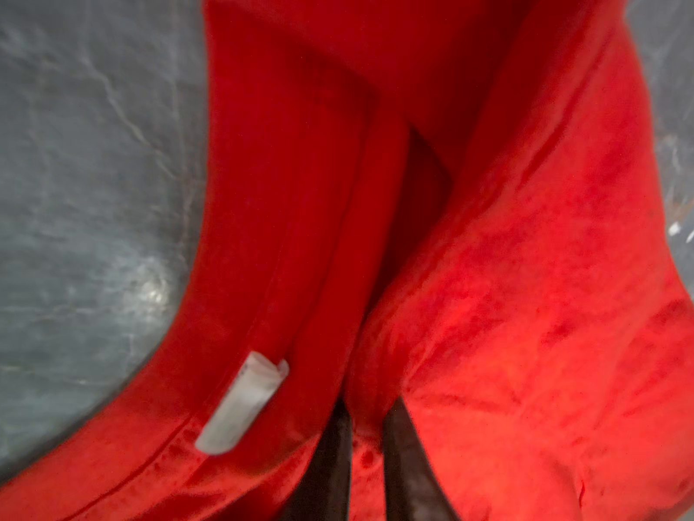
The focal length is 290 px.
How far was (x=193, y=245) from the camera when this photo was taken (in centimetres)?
6.3

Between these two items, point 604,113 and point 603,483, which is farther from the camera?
point 603,483

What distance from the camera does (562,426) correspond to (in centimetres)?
12.9

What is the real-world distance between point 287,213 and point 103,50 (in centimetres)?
3.7

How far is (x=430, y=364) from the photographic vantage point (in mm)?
88

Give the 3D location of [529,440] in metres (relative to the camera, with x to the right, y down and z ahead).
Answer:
(0.082, 0.075, 0.127)

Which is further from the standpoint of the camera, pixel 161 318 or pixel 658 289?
pixel 658 289

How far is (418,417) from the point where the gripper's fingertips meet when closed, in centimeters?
1.8

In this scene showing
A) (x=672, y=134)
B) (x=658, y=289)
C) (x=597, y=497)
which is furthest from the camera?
(x=597, y=497)

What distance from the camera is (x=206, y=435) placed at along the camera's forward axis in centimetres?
7.7

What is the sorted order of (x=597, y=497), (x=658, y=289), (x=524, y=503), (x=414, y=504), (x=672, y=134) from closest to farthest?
1. (x=414, y=504)
2. (x=672, y=134)
3. (x=658, y=289)
4. (x=524, y=503)
5. (x=597, y=497)

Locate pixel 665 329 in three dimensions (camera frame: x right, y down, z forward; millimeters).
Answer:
(141, 29, 120)

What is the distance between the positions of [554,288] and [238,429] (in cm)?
10.1

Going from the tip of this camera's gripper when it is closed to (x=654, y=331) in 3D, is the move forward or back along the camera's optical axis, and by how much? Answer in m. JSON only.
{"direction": "forward", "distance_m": 0.024}

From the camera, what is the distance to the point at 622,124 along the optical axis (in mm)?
71

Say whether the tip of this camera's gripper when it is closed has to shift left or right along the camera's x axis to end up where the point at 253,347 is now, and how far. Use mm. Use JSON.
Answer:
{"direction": "left", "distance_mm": 29}

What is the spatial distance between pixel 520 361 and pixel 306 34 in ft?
0.36

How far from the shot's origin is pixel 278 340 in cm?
7.4

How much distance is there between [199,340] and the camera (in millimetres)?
71

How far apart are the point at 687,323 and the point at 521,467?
0.10 m

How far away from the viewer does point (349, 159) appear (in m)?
0.06

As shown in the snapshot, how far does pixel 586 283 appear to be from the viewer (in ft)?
0.30

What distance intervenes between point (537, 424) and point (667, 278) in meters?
0.08

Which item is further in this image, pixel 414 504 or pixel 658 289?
pixel 658 289

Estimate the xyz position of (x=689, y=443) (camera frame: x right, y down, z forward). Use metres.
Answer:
(0.213, 0.106, 0.170)

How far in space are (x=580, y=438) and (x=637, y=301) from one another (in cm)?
7.6

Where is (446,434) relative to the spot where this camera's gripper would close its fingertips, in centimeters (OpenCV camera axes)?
(3.1, 1.2, 1.1)
